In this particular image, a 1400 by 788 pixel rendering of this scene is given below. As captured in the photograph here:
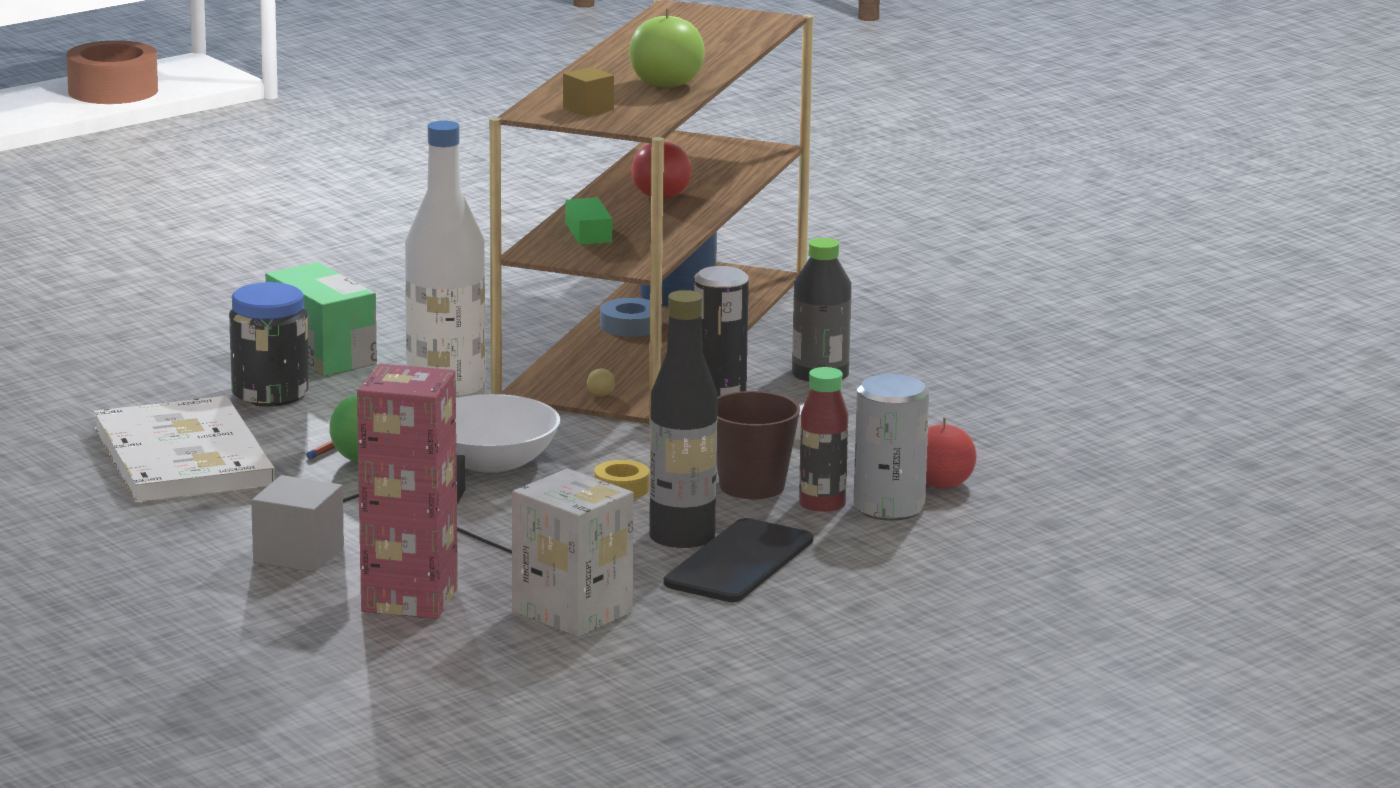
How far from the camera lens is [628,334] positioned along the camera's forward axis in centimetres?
397.7

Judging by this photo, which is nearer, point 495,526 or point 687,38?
point 495,526

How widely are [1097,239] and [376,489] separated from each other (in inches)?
49.13

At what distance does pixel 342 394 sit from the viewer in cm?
383.1

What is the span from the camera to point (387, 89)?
478.6 centimetres

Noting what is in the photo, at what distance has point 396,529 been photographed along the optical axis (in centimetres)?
331.9

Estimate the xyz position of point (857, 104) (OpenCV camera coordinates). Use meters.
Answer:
(0.193, -0.356, 4.756)

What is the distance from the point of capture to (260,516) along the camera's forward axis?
11.253 ft

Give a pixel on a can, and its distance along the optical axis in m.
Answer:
(724, 325), 3.771 m

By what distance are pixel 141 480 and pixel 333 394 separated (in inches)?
12.22

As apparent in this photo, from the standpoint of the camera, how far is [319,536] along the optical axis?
3428 millimetres

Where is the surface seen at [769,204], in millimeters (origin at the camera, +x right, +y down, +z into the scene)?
(79, -215, 4395)

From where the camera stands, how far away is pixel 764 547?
136.85 inches

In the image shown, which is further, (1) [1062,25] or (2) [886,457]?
(1) [1062,25]

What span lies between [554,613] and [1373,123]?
175.8 centimetres

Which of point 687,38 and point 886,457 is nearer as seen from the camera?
point 886,457

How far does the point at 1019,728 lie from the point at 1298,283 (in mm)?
1150

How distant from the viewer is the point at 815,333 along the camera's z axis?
386.0 cm
